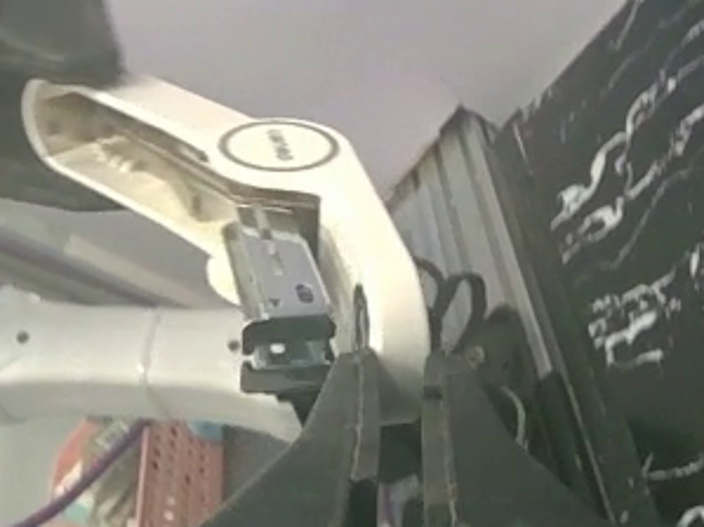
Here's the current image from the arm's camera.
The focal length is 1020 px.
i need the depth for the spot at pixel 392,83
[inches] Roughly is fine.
32 in or so.
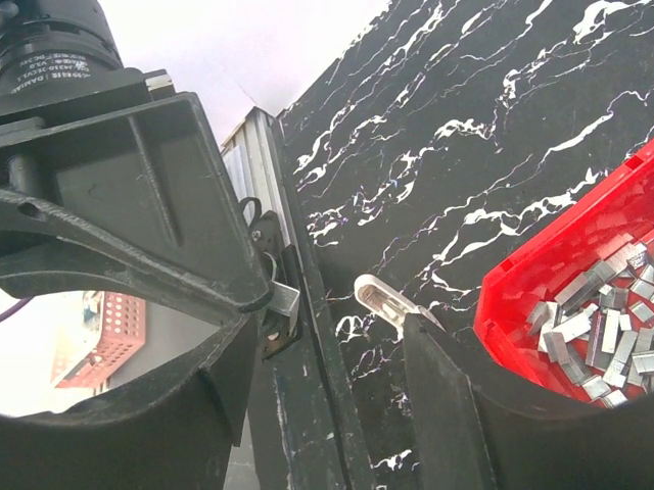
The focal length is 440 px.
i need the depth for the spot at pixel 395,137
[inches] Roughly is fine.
19 in or so.
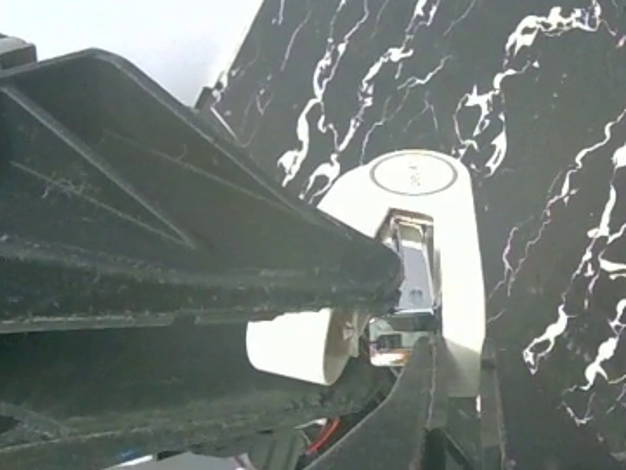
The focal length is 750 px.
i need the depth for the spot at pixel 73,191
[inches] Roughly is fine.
6 in or so.
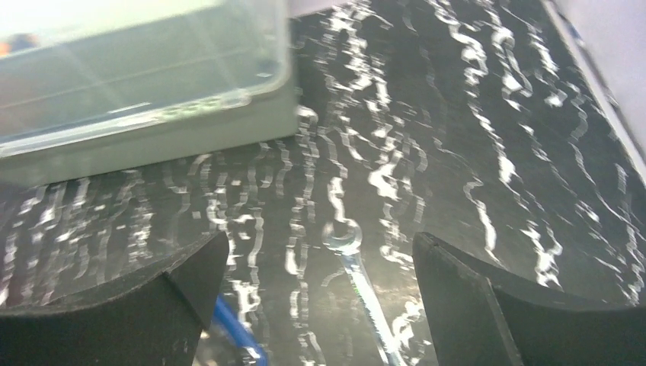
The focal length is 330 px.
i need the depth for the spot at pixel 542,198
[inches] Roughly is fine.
13 in or so.
